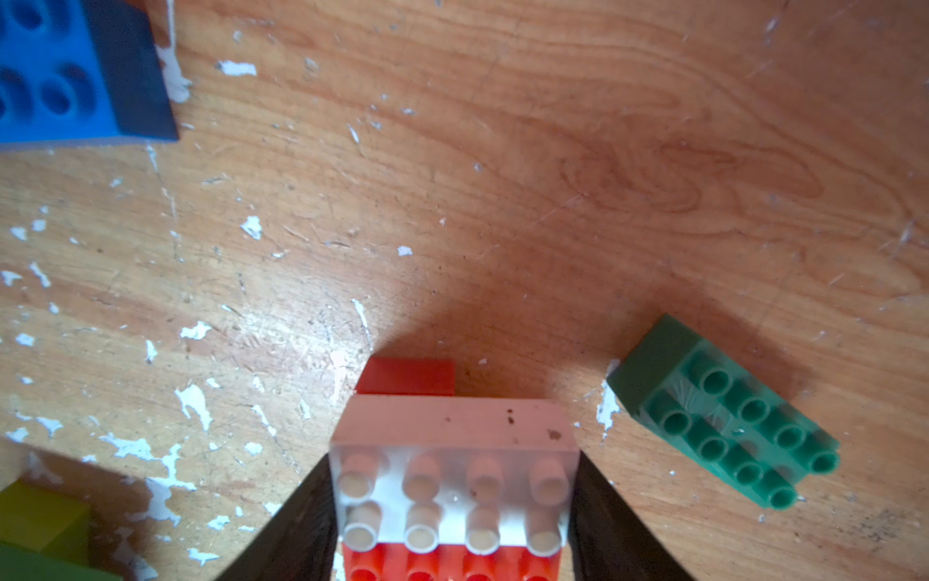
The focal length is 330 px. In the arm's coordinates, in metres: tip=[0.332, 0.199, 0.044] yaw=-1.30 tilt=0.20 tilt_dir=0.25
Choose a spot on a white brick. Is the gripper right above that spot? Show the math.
White brick: at (452, 428)
Where the gripper would land: (457, 469)
Gap right in the image ≈ -0.001 m
Gap up in the image ≈ 0.018 m
Image right, in the arm's axes = (cos(yaw), sin(yaw)) = (cos(-1.30), sin(-1.30)) = (0.267, -0.964)
Image up, in the arm's axes = (-sin(yaw), cos(yaw)) = (0.964, 0.267)
Move = gap right × image right + gap up × image up = -0.001 × (0.267, -0.964) + 0.018 × (0.964, 0.267) = (0.017, 0.006) m
New position = tip + move = (0.332, 0.199) + (0.017, 0.006) = (0.349, 0.205) m
Length of the move = √(0.017² + 0.006²) = 0.018 m
Lined up (within 0.02 m)? 0.018 < 0.02, so yes
